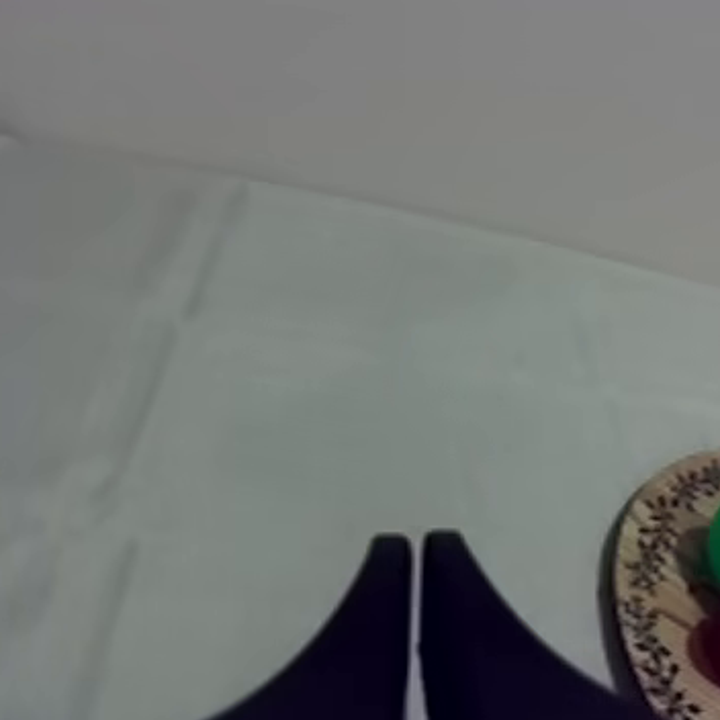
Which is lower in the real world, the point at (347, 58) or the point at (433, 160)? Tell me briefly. It's the point at (433, 160).
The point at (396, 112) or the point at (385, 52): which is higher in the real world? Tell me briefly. The point at (385, 52) is higher.
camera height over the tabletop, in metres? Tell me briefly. The camera is at 0.284 metres.
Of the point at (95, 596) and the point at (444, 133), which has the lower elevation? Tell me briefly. The point at (95, 596) is lower.
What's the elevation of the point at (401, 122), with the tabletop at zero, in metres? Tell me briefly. Its height is 0.076 metres.
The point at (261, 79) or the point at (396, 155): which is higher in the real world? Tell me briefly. The point at (261, 79) is higher.
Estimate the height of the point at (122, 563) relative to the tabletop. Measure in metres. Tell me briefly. It's 0.000 metres up.
